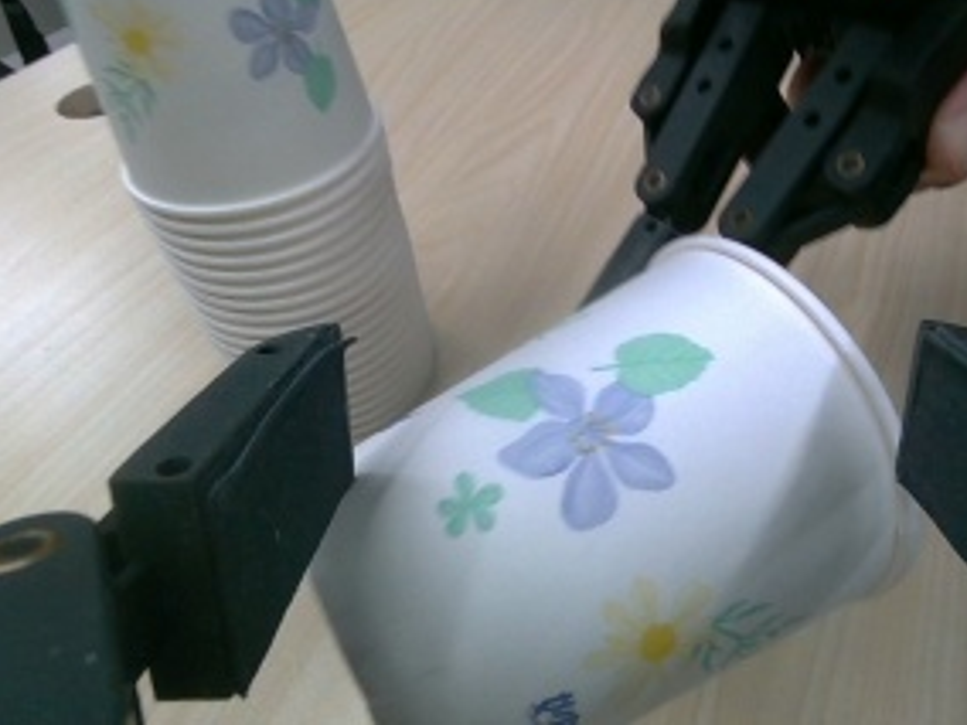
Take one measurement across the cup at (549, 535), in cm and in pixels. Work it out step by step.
Real size ≈ 7.6 cm
Edges: (341, 646), (868, 368)
Size in pixels = sqrt((868 - 341)^2 + (646 - 368)^2) = 596 px
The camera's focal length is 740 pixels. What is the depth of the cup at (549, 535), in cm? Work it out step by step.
Distance = focal length * real size / size in pixels = 740 * 7.6 / 596 = 9.4 cm
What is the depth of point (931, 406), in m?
0.09
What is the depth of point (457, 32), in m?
0.49
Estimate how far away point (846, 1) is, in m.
0.15
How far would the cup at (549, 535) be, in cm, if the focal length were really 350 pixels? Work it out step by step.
Distance = focal length * real size / size in pixels = 350 * 7.6 / 596 = 4.5 cm
